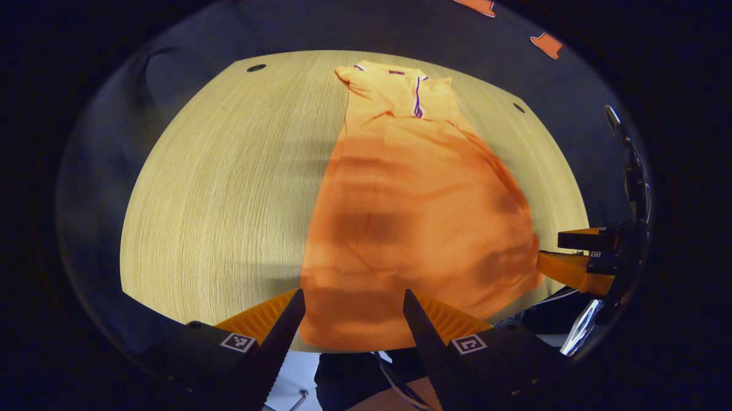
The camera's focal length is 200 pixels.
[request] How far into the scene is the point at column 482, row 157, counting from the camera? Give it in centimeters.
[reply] 29.1 centimeters
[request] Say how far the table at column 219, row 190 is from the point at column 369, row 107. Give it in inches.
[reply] 11.0 inches
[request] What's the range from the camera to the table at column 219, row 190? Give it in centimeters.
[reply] 21.0 centimeters
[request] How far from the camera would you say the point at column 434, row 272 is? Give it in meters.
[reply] 0.207 meters
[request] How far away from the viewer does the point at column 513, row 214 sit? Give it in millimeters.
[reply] 256 millimeters
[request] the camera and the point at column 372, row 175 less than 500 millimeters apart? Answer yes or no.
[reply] yes
